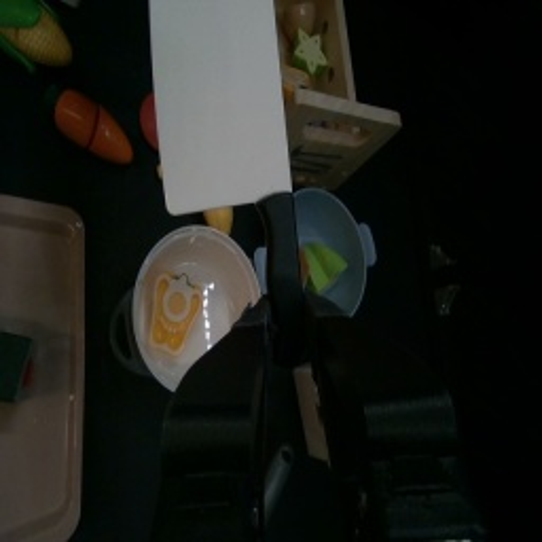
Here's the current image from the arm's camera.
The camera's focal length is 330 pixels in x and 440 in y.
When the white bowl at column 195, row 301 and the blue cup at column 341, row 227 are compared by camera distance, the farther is the blue cup.
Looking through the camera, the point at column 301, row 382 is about 35.8 cm away.
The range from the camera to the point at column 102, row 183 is 34.4 cm.
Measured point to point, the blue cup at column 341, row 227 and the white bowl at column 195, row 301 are 18.9 cm apart.
